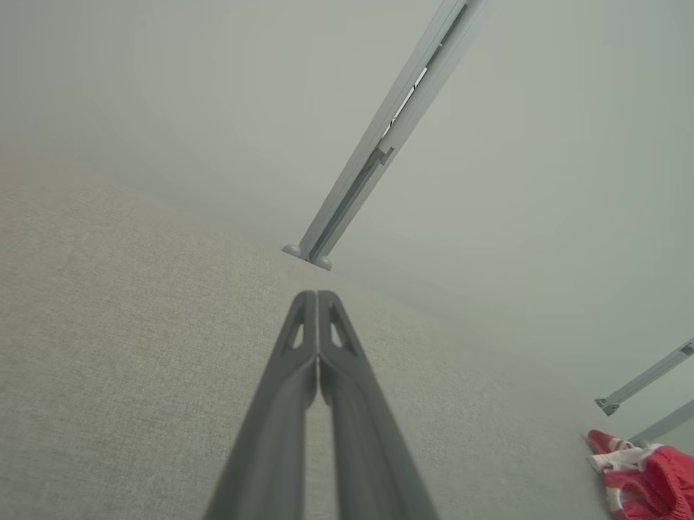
How far are pixel (661, 37) and the garment at (663, 484) from each other?
Approx. 0.706 m.

How far are pixel (585, 62) and pixel (468, 53) from each other?
Approx. 0.211 m.

How far are pixel (470, 400) and pixel (157, 397) from each other?
Approx. 0.329 m.

